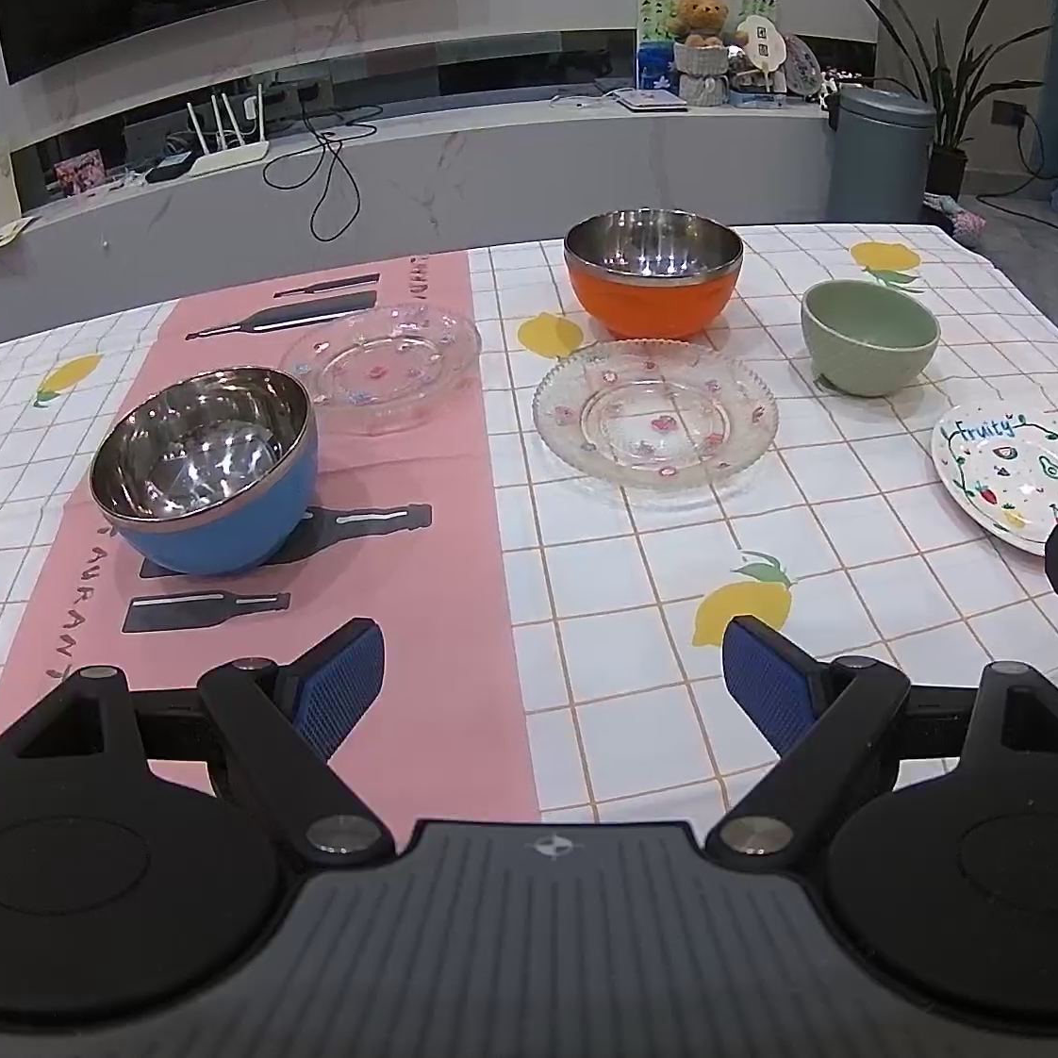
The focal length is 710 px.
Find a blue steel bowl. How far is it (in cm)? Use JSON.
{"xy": [206, 476], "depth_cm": 36.3}
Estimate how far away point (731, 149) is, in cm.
161.4
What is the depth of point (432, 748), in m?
0.28
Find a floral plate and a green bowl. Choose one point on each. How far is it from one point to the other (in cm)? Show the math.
Floral plate: at (635, 413), depth: about 44.9 cm
Green bowl: at (855, 349), depth: about 41.5 cm
Difference across the image: about 14.6 cm
Depth difference = 44.9 - 41.5 = 3.4 cm
Distance = sqrt(difference across the image^2 + depth difference^2) = sqrt(14.6^2 + 3.4^2) = 15.0 cm
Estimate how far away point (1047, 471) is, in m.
0.38
